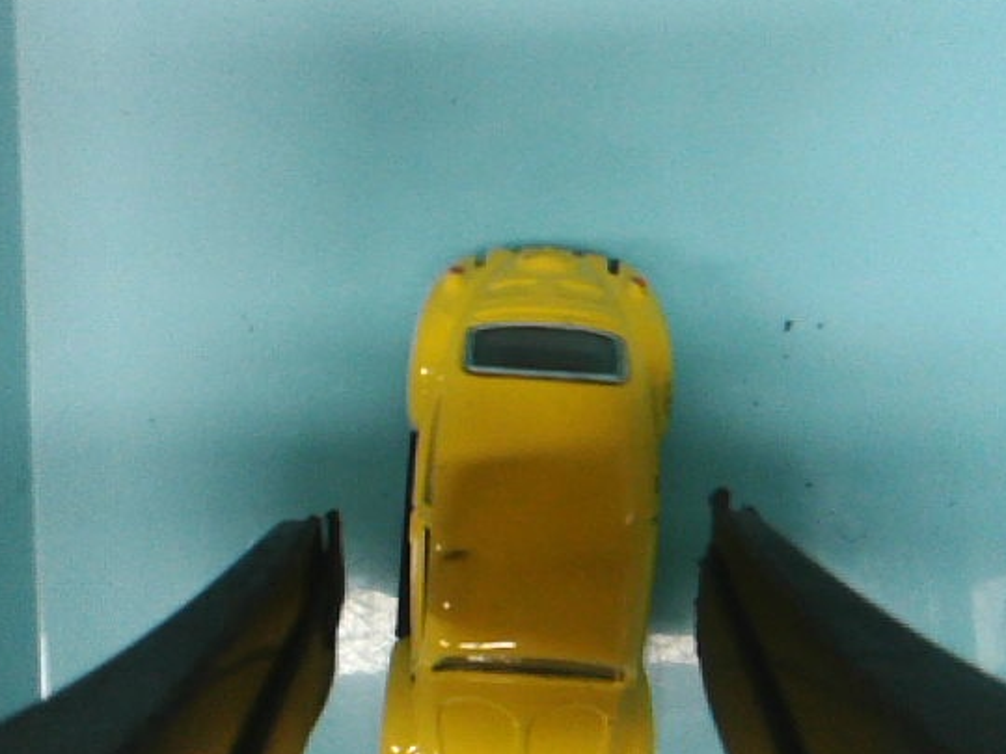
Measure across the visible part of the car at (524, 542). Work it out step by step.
True size ≈ 4.0 cm
Edges: (404, 533), (655, 552)
Size in the image = √((655 − 404)² + (552 − 533)²) = 252 px
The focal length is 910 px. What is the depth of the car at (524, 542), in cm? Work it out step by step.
Distance = focal length × true size / size in the image = 910 × 4.0 / 252 = 14.4 cm
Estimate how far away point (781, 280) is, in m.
0.179
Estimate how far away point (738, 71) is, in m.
0.181
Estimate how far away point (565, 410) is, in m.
0.145
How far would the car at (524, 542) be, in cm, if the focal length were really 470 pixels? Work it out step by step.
Distance = focal length × true size / size in the image = 470 × 4.0 / 252 = 7.5 cm
